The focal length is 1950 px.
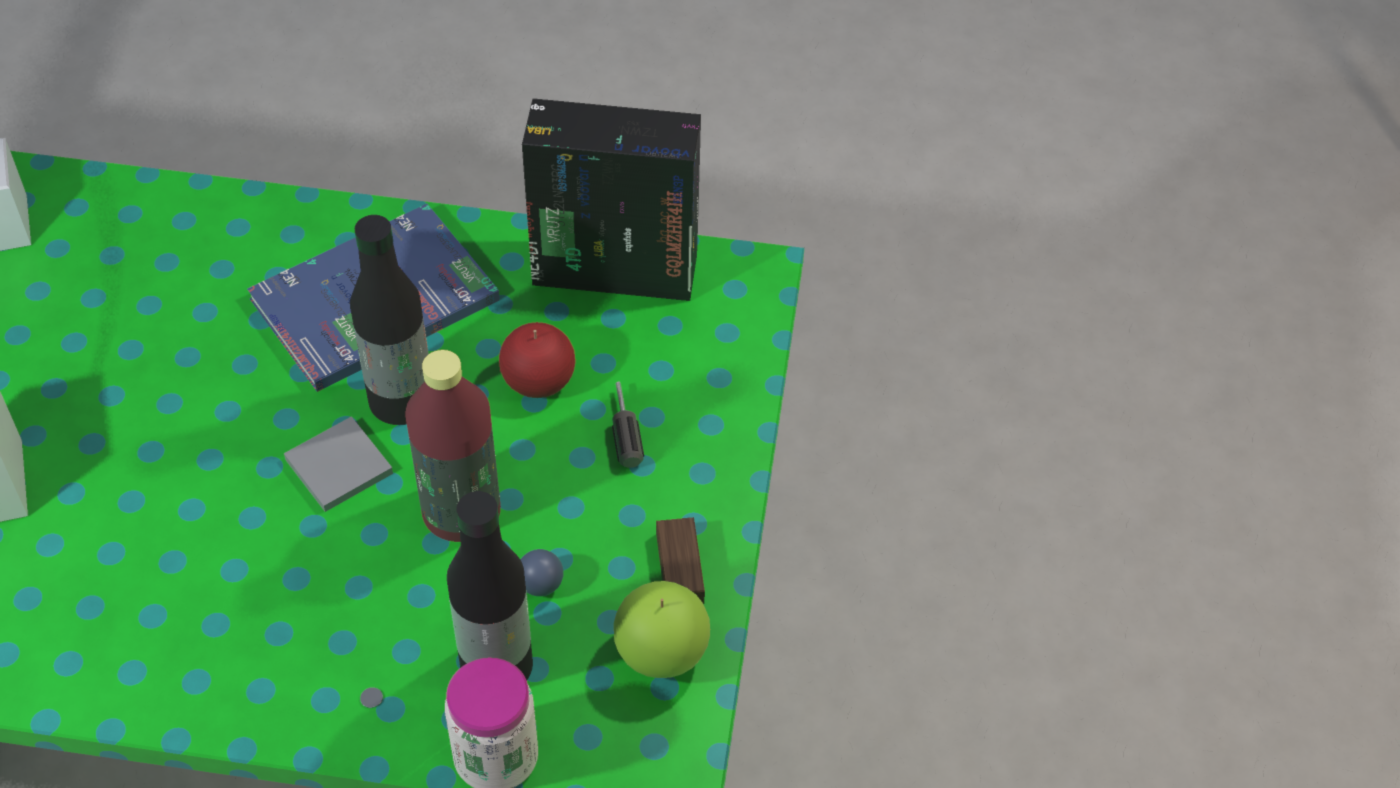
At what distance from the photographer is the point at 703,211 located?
2.89 meters

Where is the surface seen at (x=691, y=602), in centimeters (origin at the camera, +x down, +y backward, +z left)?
(16.8, -157.5, 0.7)

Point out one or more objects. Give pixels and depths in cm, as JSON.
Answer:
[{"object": "book", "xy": [329, 281], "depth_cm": 183.9}, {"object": "box", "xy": [612, 198], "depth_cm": 175.0}]

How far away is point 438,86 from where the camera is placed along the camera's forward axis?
304.1 centimetres

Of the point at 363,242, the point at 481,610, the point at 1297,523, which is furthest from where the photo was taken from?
the point at 1297,523

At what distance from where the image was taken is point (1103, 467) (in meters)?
2.63

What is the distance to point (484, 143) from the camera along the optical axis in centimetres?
296.8

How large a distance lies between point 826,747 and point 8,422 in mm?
1089

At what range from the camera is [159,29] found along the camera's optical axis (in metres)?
3.11

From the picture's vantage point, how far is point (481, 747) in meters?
1.48

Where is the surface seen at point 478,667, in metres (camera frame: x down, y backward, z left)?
(0.209, -1.490, 0.169)

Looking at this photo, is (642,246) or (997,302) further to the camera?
(997,302)

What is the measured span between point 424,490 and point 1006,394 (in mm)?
1248

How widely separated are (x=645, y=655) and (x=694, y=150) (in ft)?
1.47

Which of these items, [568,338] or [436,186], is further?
[436,186]

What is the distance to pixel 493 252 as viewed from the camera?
1.89 m

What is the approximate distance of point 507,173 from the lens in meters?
2.93

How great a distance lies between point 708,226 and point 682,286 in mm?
1050
